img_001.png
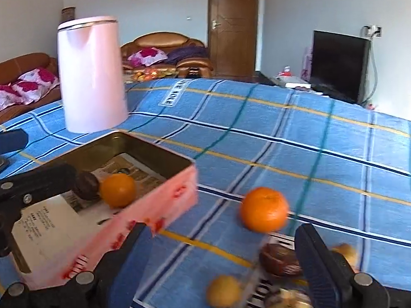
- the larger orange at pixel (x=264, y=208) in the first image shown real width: 4.7 centimetres
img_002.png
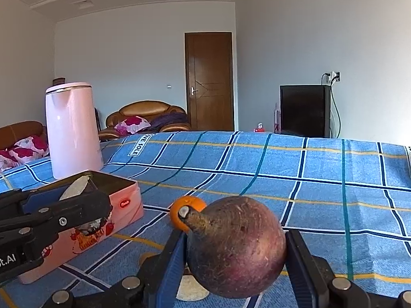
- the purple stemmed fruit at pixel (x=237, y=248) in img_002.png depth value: 9.4 centimetres
